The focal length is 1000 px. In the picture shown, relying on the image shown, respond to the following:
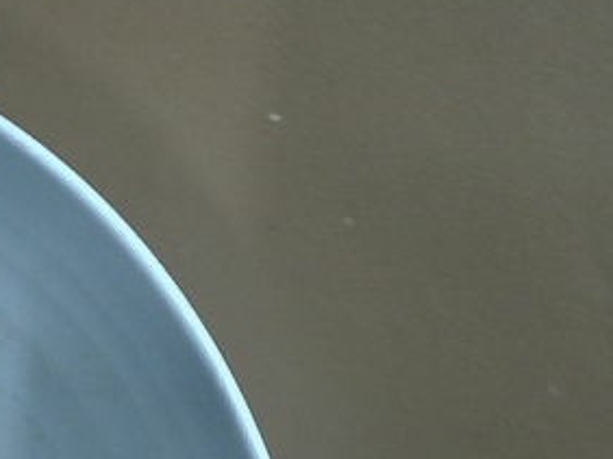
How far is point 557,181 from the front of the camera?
175 millimetres

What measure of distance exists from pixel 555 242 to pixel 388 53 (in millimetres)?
43

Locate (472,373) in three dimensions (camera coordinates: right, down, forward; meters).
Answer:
(0.028, 0.024, 0.176)

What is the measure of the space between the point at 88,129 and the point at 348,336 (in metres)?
0.060

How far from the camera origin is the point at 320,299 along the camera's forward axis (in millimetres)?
178

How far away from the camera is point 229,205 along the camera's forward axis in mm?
180

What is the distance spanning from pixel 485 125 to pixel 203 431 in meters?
0.071

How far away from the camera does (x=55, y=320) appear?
17.3 cm

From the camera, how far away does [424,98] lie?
0.581ft

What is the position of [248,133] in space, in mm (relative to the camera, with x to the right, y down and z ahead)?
(-10, -17, 180)

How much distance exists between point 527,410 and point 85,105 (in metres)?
0.094

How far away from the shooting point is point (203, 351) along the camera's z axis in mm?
162

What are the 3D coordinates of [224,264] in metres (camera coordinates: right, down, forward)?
(-0.015, 0.006, 0.180)

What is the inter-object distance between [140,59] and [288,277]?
0.048 metres

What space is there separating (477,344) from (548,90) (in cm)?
4.5

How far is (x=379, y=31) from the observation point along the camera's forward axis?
0.584ft

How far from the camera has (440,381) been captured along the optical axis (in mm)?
177

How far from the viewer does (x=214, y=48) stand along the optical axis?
18.0cm
